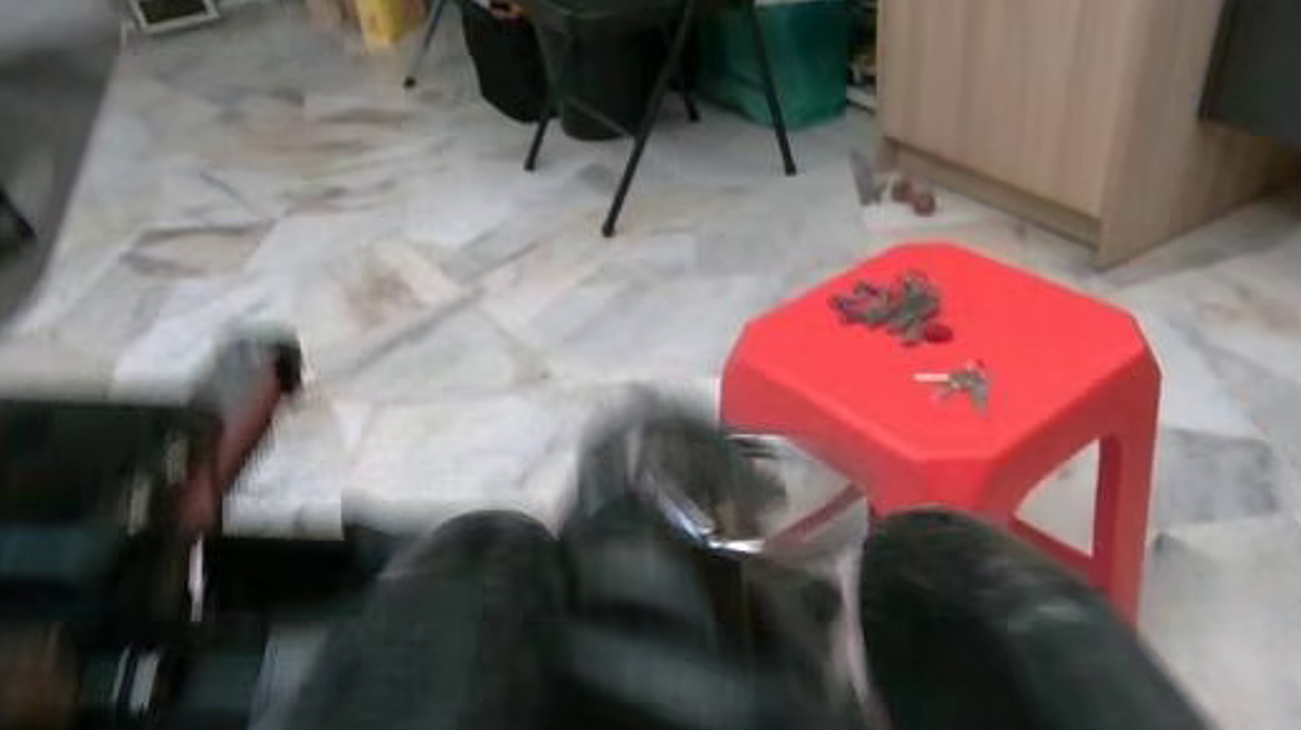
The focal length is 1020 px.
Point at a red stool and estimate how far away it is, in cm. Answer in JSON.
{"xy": [1074, 380], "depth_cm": 75.9}
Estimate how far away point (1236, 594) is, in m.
1.15
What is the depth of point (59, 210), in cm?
13.3
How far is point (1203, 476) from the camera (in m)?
1.30
